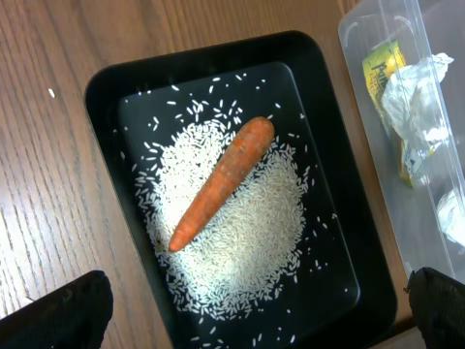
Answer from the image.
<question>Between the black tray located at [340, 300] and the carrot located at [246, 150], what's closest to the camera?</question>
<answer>the carrot</answer>
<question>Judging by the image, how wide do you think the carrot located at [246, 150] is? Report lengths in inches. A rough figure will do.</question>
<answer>about 1 in</answer>
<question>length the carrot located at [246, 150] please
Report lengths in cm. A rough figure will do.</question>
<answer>about 13 cm</answer>
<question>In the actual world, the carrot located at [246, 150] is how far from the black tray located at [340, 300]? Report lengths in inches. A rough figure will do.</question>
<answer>about 7 in</answer>
